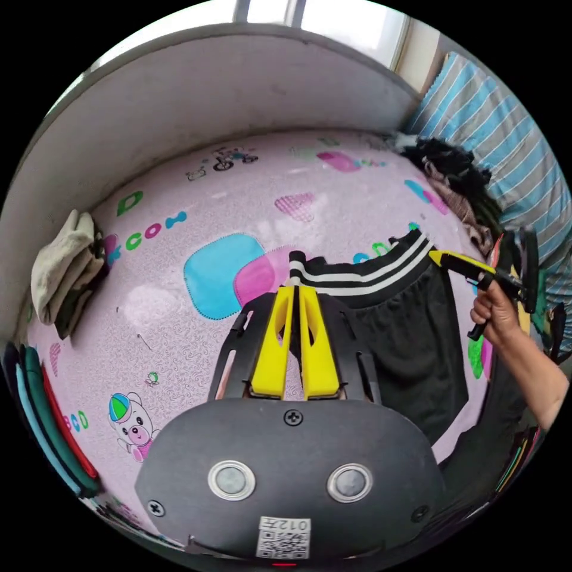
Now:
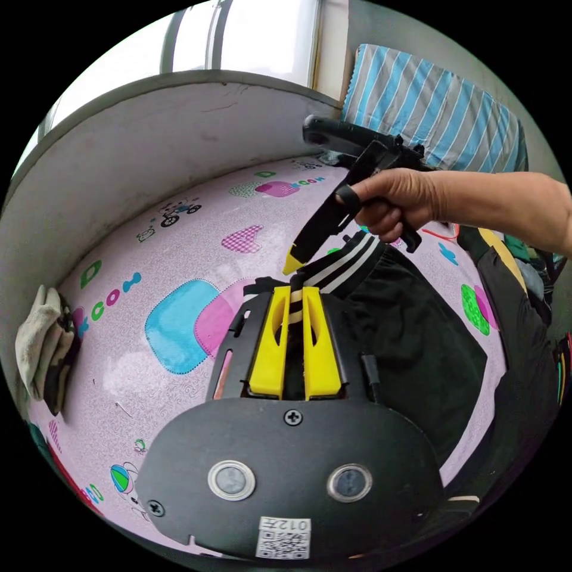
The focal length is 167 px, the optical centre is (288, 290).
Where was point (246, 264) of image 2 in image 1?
[296, 232]
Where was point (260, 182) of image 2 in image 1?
[322, 148]
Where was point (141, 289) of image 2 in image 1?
[185, 228]
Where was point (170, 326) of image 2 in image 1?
[209, 272]
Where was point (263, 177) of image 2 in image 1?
[326, 145]
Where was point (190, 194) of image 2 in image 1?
[247, 143]
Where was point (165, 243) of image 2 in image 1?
[216, 189]
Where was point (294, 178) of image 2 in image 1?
[357, 155]
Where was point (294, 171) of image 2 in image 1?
[359, 148]
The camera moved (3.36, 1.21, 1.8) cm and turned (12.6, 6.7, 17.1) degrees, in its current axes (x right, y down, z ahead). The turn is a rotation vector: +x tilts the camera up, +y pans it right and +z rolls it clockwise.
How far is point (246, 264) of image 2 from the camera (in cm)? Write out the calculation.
Same point in image 1: (296, 232)
Lens distortion: small
With the camera's turn undone = (296, 232) rotated by (-12.6, -6.7, -17.1) degrees = (265, 273)
Disparity in x = 265 - 246 = 19 px
Pixels from centre = 265 - 288 = -23 px
Depth = (focal length · move right - pixels from centre · move ahead) / disparity = (167 · 3.36 - (-23) · 1.8) / 19 = (561.12 - (-41.4)) / 19 = 602.52 / 19 = 31.7 cm
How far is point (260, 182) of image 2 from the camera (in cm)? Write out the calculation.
Same point in image 1: (322, 148)
Lens distortion: too large to triangulate
Depth by eye ≈ 58.3 cm
